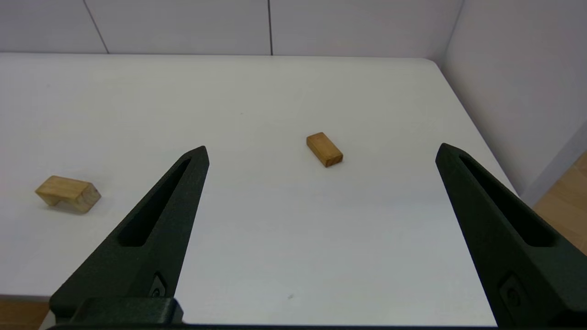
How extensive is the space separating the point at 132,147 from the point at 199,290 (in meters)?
0.276

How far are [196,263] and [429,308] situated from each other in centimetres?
24.4

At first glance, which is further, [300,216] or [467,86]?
[467,86]

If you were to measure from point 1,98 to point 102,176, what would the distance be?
0.365 meters

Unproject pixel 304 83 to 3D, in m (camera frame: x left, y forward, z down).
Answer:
(-0.021, 0.605, -0.170)

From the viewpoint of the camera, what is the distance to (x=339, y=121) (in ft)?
1.664

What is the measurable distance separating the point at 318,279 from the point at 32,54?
0.869m

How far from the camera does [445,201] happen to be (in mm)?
380

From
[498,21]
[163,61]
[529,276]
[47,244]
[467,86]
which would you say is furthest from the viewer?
[163,61]

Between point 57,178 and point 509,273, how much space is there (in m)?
0.472

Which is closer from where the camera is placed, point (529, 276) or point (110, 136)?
point (529, 276)

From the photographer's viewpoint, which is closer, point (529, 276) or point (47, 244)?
point (529, 276)

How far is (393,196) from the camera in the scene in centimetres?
38.7

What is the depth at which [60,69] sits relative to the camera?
658 millimetres

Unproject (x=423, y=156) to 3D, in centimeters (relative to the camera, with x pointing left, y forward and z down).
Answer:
(-19.4, 44.2, -1.5)

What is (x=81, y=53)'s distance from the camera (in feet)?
2.297

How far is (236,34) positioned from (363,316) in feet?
1.938

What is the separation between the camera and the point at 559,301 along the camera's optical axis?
0.063 metres

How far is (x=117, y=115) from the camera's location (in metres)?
0.527

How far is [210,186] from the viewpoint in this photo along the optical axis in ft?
1.323

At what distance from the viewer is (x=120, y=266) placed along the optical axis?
0.070 m

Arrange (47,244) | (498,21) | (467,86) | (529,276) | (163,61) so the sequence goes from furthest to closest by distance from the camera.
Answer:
(163,61), (467,86), (498,21), (47,244), (529,276)

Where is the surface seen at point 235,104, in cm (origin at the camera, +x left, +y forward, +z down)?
(11.0, 54.8, -11.5)
